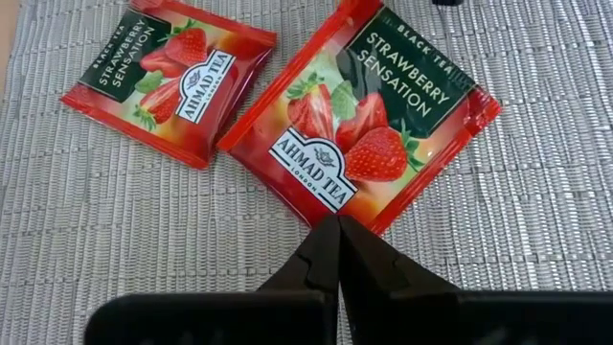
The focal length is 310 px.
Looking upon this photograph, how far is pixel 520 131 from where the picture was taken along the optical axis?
0.507 ft

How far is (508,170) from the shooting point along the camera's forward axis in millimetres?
150

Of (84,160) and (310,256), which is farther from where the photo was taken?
(84,160)

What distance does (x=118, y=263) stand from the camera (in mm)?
191

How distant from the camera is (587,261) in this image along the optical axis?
6.04 inches

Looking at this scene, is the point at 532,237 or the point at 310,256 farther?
the point at 532,237

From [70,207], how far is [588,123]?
0.317 m

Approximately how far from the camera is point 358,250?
3.01 inches

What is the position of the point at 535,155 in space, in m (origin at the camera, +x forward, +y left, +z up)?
(0.152, -0.111, 0.008)

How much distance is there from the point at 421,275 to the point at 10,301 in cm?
26.0

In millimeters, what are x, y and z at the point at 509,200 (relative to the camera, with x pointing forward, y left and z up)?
(148, -95, -14)

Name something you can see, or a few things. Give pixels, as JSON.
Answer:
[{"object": "sachet", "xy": [362, 120]}]

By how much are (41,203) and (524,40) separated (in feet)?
1.047

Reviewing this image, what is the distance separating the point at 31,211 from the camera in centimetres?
20.7

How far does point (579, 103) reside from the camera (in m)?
0.169

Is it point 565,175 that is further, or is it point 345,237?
point 565,175

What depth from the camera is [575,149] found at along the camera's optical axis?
0.540 ft

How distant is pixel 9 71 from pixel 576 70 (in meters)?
0.385
